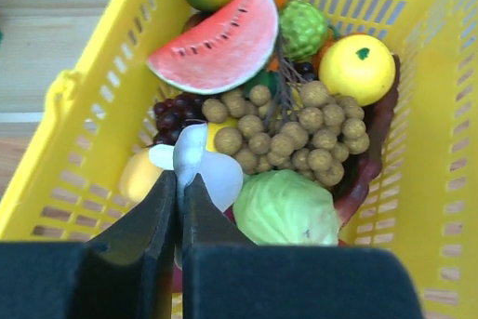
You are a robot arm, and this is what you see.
Operator: with the green cabbage at [280, 208] as reference, is the watermelon slice at [220, 53] up or down in the image
Options: down | up
Robot: up
Operator: If the pale yellow round fruit at [356, 69] were picked up and set down at the green cabbage at [280, 208], which way would it have moved across the image: left or right?
Options: left | right
Robot: left
Operator: The pale yellow round fruit at [356, 69] wider than 5.7 cm?
Options: No | Yes
Robot: Yes
